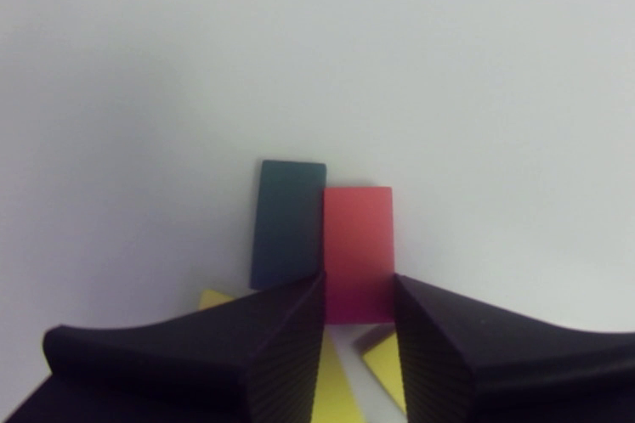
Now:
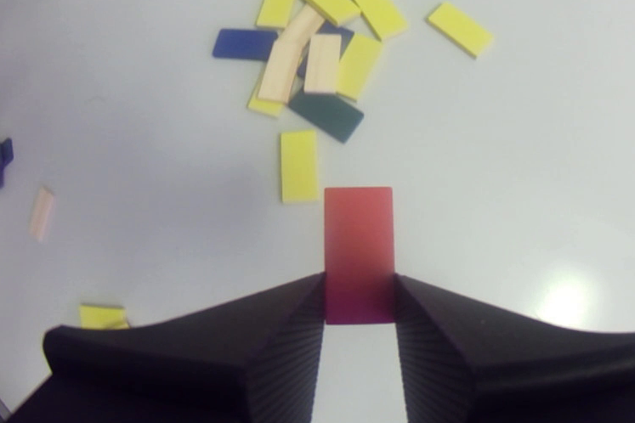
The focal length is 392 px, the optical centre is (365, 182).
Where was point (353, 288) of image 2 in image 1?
moved
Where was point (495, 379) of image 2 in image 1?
on the gripper
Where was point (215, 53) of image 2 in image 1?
out of view
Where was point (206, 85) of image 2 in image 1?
out of view
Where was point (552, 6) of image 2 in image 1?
out of view
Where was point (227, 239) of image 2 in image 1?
out of view
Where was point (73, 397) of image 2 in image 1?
on the gripper
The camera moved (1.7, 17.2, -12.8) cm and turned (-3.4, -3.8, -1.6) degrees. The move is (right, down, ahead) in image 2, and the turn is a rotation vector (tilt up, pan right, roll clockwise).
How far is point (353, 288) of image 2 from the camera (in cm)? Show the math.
Match in image 1: it moved, so can't triangulate
Estimated depth ≈ 13.6 cm
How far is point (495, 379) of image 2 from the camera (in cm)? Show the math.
Match in image 1: it moves with the camera, so can't triangulate
Estimated depth ≈ 5.0 cm
